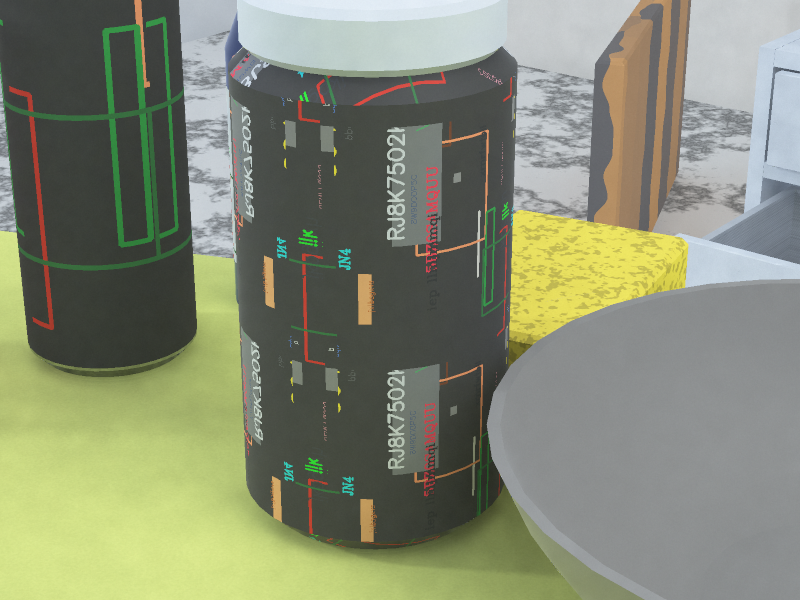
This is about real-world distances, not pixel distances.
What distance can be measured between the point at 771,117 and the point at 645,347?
1149 mm

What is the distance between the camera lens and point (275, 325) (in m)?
0.38

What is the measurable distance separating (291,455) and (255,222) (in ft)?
0.19

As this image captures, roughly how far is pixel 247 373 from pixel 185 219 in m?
0.10

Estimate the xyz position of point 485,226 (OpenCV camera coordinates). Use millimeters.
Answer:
(20, -17, 374)

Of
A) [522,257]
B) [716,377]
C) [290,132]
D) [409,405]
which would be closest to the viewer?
[290,132]

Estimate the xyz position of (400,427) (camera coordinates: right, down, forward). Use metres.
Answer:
(0.000, 0.030, 0.382)

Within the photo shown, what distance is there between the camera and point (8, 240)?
0.59m

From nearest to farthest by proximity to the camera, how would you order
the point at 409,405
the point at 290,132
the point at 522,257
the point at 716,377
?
the point at 290,132
the point at 409,405
the point at 716,377
the point at 522,257

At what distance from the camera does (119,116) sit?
456mm

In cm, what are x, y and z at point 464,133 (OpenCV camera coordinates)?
(1.4, -3.7, 35.9)

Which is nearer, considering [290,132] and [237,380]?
[290,132]

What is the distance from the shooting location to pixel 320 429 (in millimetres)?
385

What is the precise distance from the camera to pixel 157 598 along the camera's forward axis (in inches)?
15.07

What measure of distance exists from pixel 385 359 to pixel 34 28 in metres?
0.15

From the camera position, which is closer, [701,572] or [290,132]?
[290,132]

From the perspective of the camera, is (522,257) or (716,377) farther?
(522,257)

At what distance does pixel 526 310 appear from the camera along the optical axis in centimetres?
44.6

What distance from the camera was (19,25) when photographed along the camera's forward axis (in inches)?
17.60

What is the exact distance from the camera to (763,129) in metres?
1.54

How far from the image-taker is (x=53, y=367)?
0.50 m

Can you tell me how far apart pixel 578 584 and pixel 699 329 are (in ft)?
0.41

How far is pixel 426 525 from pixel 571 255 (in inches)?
4.74
